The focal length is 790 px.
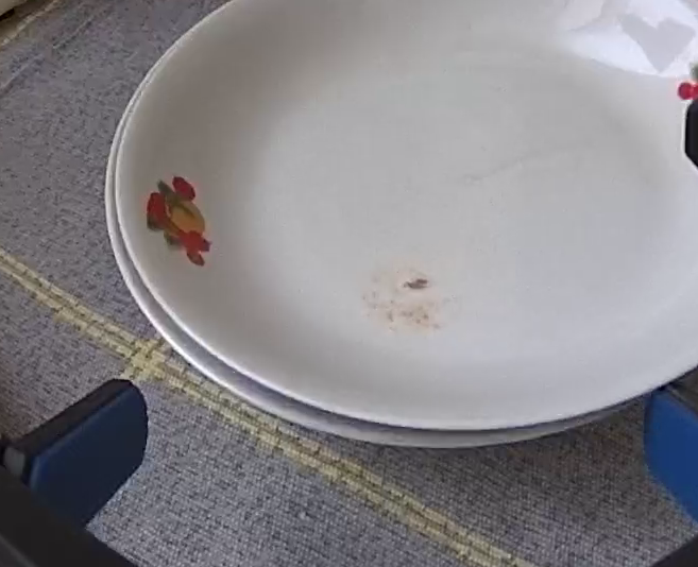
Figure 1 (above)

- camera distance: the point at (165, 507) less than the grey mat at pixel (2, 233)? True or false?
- True
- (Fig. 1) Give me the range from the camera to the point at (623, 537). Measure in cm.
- ~17.2 centimetres
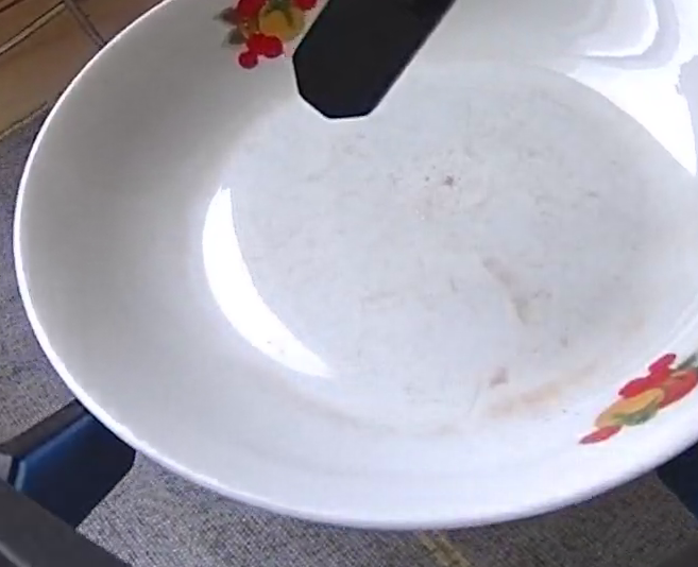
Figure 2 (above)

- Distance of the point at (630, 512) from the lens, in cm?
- ~19.9 centimetres
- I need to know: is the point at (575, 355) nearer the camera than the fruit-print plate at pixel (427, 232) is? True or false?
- True
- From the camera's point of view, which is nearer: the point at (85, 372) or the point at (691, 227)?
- The point at (85, 372)
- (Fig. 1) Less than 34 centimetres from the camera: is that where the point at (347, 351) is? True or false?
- True
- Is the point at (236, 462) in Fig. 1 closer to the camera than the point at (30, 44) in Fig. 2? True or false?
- True
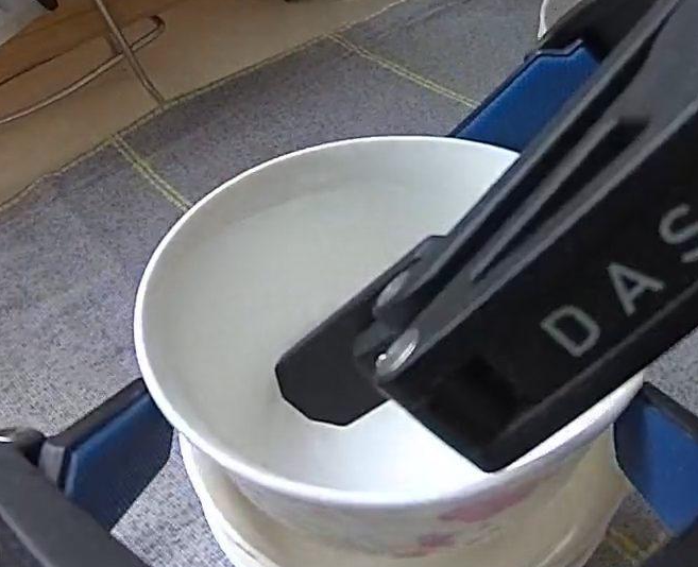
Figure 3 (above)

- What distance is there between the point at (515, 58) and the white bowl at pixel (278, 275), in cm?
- ~29.2 centimetres
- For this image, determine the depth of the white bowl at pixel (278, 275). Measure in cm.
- ~19.3 centimetres
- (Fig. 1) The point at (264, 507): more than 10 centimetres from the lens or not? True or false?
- True
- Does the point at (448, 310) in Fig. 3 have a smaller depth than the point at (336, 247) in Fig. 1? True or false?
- True
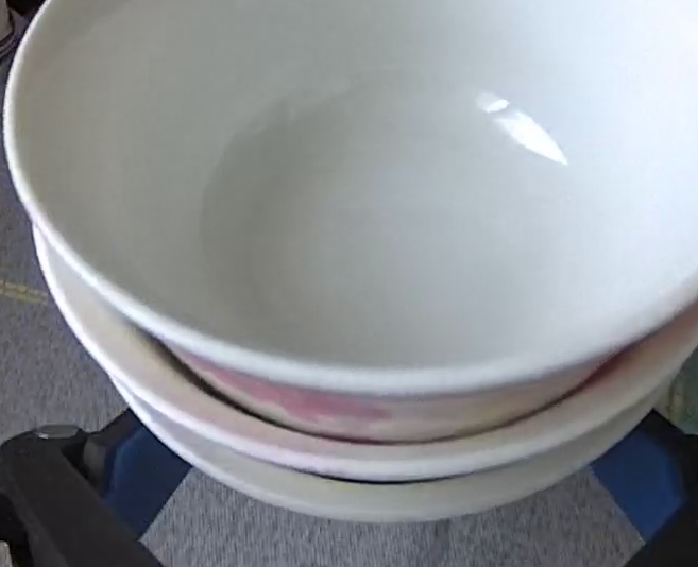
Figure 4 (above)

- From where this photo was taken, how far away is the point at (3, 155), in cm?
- ~32.1 centimetres
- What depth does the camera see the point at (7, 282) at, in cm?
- ~28.0 centimetres
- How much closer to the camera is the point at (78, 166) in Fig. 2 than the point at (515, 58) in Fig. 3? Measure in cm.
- 26.8 centimetres
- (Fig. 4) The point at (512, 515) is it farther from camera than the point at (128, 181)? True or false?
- True
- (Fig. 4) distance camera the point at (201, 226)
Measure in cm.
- ~13.4 centimetres
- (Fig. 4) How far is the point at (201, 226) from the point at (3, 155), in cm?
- ~23.1 centimetres
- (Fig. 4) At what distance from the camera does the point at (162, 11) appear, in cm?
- ~13.0 centimetres
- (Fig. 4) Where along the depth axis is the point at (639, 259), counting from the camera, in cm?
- ~11.7 centimetres
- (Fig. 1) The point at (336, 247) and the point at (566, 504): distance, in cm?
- ~8.8 centimetres
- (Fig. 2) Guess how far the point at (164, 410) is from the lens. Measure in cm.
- ~12.8 centimetres
